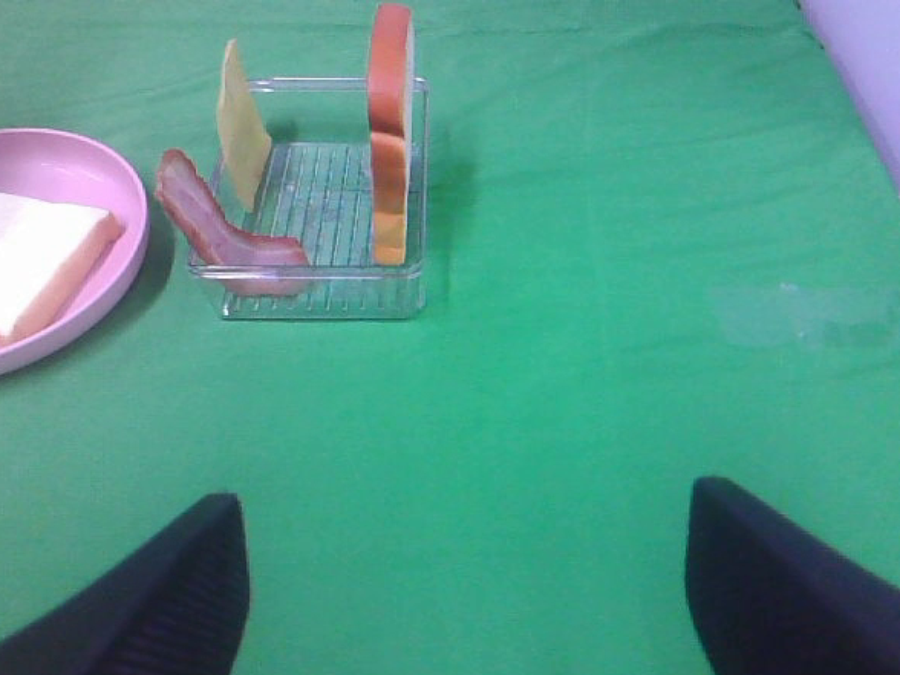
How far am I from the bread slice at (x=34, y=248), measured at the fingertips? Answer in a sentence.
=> Distance from the claw tips to the bread slice at (x=34, y=248) is estimated at 432 mm.
